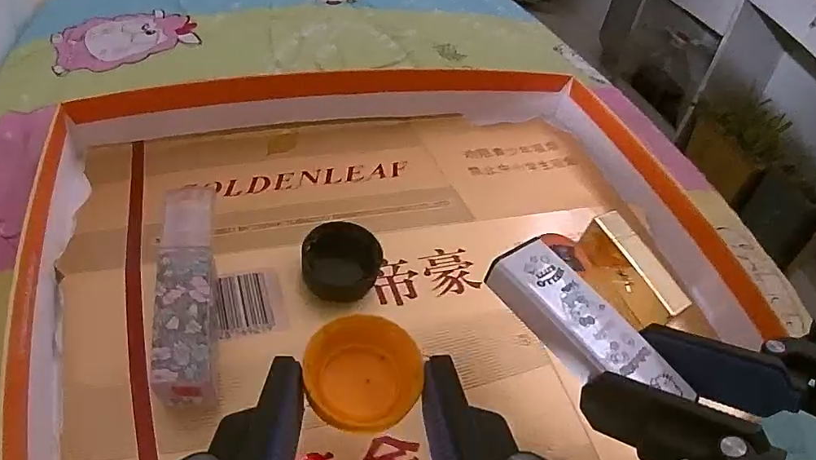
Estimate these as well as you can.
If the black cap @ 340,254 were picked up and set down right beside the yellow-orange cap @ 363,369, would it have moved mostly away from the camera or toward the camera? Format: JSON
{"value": "toward the camera"}
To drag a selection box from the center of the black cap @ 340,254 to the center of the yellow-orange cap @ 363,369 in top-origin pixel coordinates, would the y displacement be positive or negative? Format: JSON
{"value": "positive"}
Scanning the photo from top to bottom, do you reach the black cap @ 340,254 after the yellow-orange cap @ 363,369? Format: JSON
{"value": "no"}
